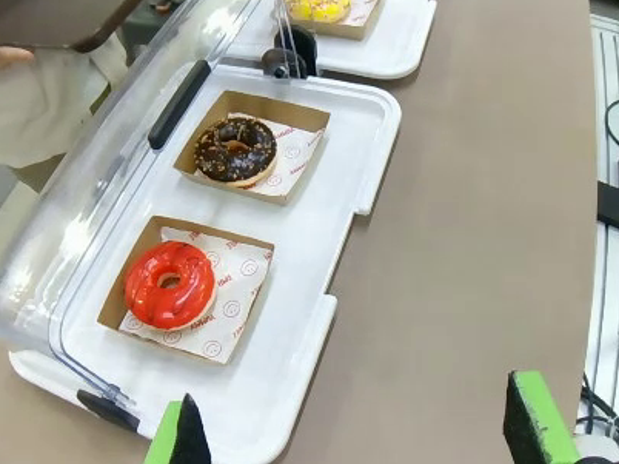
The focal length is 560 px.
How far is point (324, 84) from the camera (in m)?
0.664
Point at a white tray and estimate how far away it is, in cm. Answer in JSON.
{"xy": [251, 396], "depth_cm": 48.6}
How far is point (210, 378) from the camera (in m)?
0.498
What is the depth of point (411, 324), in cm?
52.3
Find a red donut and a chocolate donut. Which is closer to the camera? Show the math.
Red donut: at (170, 287), depth ≈ 53.1 cm
Chocolate donut: at (237, 148), depth ≈ 61.6 cm
Depths: 53.1 < 61.6
Closer: red donut
